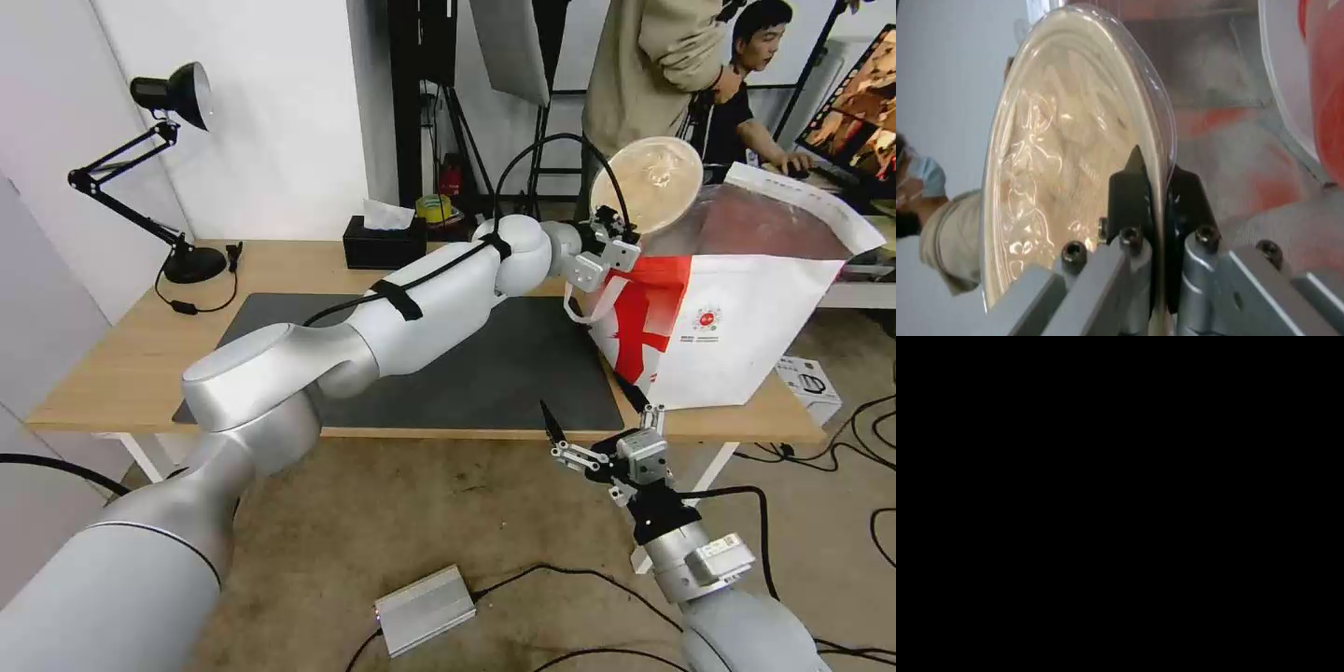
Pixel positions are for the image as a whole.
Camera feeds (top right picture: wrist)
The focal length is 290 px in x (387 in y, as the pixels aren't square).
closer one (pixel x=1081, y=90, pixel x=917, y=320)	pixel x=1081, y=90
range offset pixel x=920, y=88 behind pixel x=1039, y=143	117.9 inches
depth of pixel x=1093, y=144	7.6 inches
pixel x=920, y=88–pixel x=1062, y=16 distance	150.1 inches
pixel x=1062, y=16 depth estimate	6.6 inches
